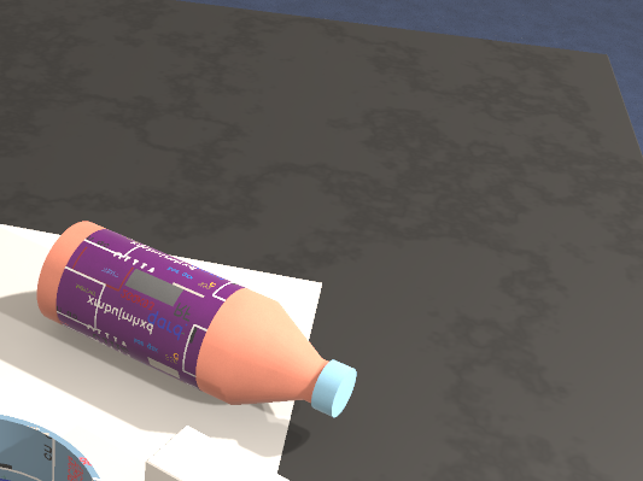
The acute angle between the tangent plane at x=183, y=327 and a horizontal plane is 54 deg.
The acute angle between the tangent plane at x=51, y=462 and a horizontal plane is 88 deg.
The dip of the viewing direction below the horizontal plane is 33 deg.
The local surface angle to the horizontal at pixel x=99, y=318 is 84 deg.
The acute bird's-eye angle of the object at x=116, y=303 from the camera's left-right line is 28 deg.
